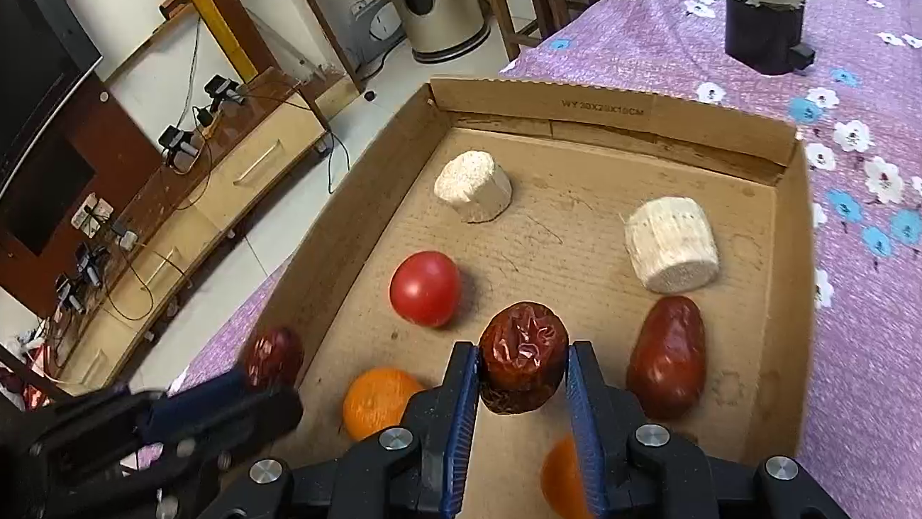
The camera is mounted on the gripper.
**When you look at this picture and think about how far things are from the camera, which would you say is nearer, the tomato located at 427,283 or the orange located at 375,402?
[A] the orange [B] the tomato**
A

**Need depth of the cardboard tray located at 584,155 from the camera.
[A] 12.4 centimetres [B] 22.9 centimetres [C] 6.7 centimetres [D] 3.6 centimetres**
B

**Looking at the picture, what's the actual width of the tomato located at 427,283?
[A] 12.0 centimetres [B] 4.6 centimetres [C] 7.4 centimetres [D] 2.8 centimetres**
D

